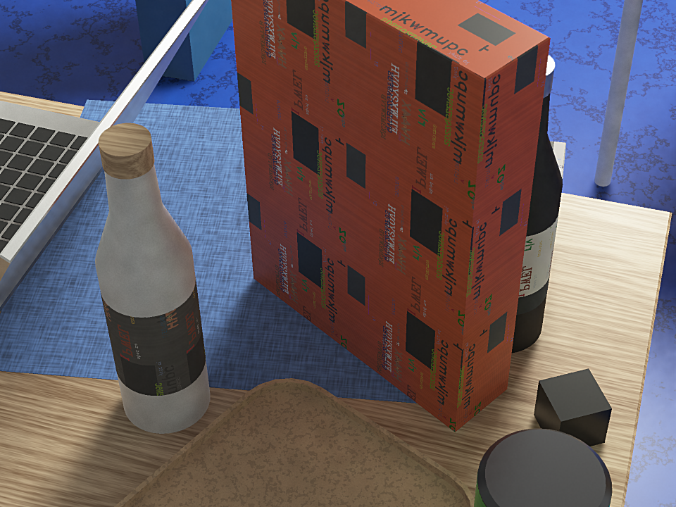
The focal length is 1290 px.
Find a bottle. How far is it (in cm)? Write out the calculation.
Location: (148, 291)
Edges: (99, 286), (194, 270)
Size in pixels = √((194 − 99)² + (286 − 270)²) = 96 px
Actual size ≈ 5.8 cm
Depth = focal length × actual size / size in pixels = 1290 × 5.8 / 96 = 77.9 cm
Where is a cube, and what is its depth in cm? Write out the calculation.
Location: (573, 406)
Edges: (536, 398), (611, 411)
Size in pixels = √((611 − 536)² + (411 − 398)²) = 76 px
Actual size ≈ 5.0 cm
Depth = focal length × actual size / size in pixels = 1290 × 5.0 / 76 = 84.9 cm
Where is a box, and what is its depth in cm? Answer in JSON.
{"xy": [394, 180], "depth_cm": 77.2}
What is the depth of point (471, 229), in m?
0.739
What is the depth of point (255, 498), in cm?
83.0
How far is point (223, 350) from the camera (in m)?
0.926
